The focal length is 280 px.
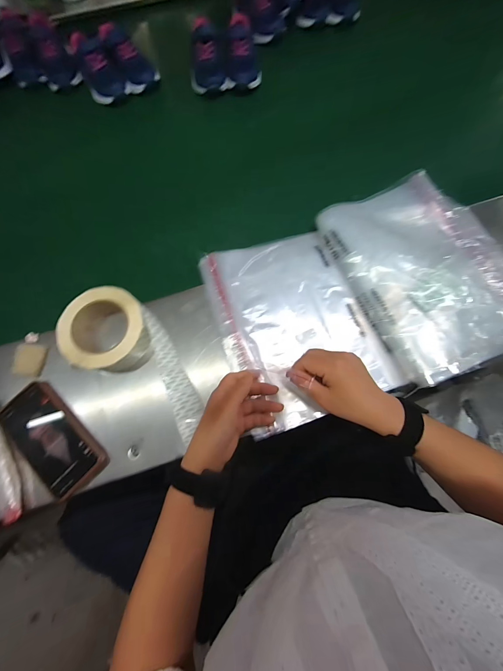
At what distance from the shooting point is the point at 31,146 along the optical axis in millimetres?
596

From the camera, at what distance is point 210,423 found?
1.002 feet

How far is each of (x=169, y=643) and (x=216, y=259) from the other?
457mm

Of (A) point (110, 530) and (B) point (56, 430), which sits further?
(A) point (110, 530)

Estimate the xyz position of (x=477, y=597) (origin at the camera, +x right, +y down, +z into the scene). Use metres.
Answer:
(0.140, 0.162, 0.172)

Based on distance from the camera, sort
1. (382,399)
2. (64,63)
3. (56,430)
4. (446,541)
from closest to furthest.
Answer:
(446,541) → (382,399) → (56,430) → (64,63)

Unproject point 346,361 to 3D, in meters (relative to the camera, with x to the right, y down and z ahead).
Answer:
(0.108, 0.030, 0.316)

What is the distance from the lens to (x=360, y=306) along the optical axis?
0.416 meters

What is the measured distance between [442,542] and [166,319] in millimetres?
399

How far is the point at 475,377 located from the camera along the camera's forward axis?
929 millimetres

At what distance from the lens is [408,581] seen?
19.2 centimetres

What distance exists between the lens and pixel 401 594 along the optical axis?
7.39 inches

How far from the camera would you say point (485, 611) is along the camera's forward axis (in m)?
0.166

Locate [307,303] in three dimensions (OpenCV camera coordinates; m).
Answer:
(0.086, -0.050, 0.431)

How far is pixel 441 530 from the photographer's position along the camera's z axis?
0.706ft

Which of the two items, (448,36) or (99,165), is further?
(99,165)

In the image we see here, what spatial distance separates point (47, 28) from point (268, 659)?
1052mm

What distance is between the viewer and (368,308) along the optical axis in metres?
0.411

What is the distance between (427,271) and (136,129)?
2.572 feet

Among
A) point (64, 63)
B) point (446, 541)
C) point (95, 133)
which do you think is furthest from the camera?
point (95, 133)

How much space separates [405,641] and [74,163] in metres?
0.929

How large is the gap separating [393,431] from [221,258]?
0.345 meters

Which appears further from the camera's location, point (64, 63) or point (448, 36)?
point (64, 63)
